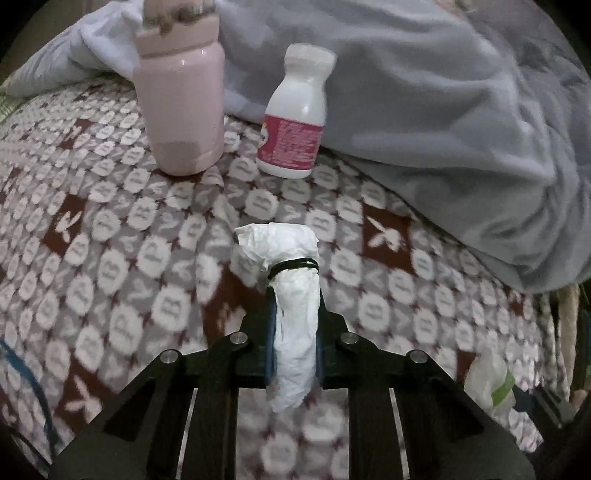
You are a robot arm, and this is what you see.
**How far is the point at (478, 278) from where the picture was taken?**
Approximately 0.175 m.

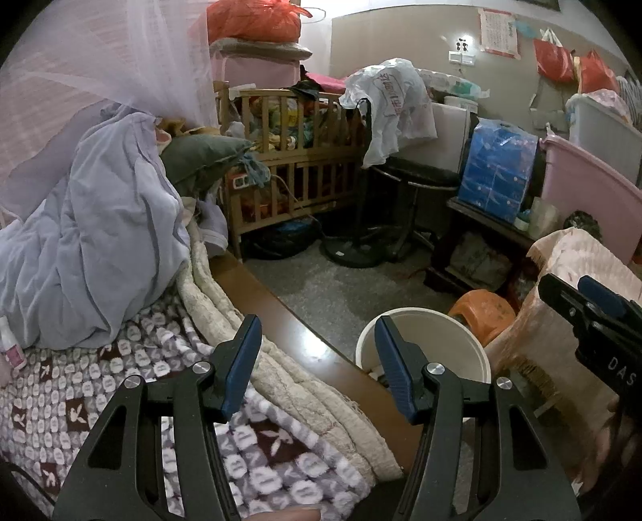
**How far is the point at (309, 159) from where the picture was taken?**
Approximately 1.101 m.

